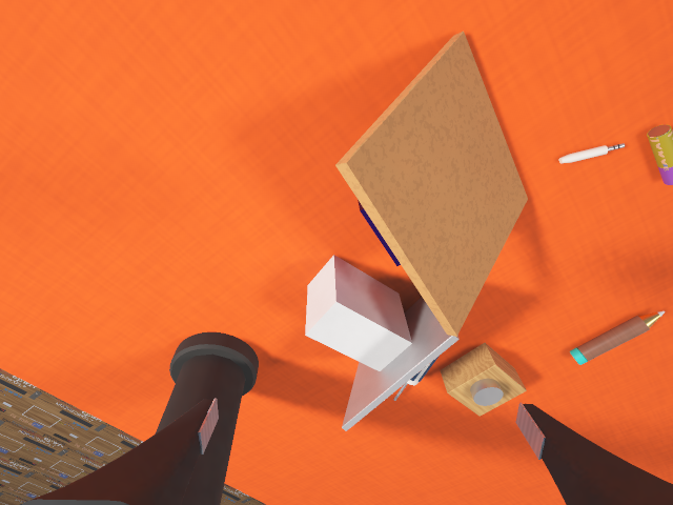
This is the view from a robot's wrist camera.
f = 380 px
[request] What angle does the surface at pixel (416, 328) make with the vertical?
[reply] 18 degrees.
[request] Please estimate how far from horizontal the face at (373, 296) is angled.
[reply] 90 degrees.
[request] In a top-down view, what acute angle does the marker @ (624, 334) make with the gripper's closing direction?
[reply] 44 degrees.
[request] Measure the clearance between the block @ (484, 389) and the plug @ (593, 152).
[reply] 20 cm.
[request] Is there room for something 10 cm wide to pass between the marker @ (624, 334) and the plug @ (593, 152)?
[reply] Yes.
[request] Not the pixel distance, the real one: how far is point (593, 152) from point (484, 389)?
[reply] 24 cm.
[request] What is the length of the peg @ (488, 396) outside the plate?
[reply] 1 cm.
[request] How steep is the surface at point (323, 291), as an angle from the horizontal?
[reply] 90 degrees.
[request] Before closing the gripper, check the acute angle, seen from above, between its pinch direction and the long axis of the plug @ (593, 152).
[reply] 15 degrees.
